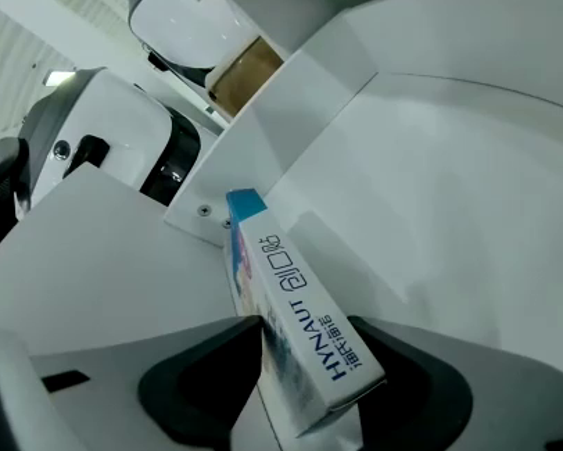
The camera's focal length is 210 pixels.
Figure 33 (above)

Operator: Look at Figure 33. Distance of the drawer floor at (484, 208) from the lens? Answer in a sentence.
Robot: The camera sees the drawer floor at (484, 208) at a depth of 8.0 cm.
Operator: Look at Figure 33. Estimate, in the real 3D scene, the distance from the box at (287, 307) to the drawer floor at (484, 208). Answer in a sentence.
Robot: The drawer floor at (484, 208) lies at a distance from the box at (287, 307) of about 11.1 cm.
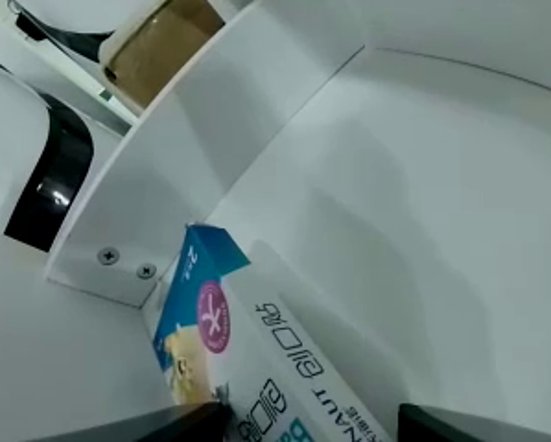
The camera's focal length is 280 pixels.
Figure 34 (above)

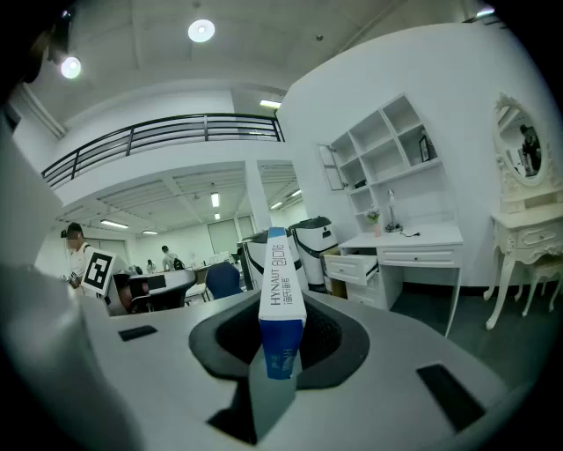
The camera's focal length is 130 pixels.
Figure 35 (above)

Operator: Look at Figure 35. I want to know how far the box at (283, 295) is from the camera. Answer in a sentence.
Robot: The z-distance from the camera to the box at (283, 295) is 8.4 cm.
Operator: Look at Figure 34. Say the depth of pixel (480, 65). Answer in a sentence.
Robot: In camera coordinates, pixel (480, 65) has a depth of 13.2 cm.
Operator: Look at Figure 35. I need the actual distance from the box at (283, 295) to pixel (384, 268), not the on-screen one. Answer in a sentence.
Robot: A straight line from the box at (283, 295) to pixel (384, 268) would be 113.6 cm long.
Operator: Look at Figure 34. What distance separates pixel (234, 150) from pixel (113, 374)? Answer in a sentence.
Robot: Pixel (234, 150) and pixel (113, 374) sit about 16.2 cm from each other.
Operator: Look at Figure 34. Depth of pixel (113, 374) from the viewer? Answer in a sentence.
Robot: The scene depth at pixel (113, 374) is 13.6 cm.
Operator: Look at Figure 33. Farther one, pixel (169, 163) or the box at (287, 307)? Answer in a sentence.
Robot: Comparing pixel (169, 163) with the box at (287, 307), the object at greater depth is pixel (169, 163).
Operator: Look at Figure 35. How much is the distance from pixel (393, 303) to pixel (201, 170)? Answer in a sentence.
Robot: Between pixel (393, 303) and pixel (201, 170), the distance is 302.4 cm.
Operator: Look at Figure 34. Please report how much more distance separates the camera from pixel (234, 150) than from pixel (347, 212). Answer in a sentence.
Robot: Taking pixel (347, 212) as the reference, pixel (234, 150) is farther away by 5.4 cm.
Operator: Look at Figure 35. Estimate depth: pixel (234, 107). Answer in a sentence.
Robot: In camera coordinates, pixel (234, 107) has a depth of 214.2 cm.
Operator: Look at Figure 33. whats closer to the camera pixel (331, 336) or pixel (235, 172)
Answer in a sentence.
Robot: Between pixel (331, 336) and pixel (235, 172), the lens is nearest to pixel (331, 336).
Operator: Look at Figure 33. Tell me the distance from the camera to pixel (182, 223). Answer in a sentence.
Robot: The z-distance from the camera to pixel (182, 223) is 21.8 cm.
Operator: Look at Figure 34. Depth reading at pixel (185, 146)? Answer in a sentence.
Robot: Pixel (185, 146) is at a depth of 17.7 cm.
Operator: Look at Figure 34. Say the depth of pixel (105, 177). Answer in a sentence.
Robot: The range from the camera to pixel (105, 177) is 15.9 cm.
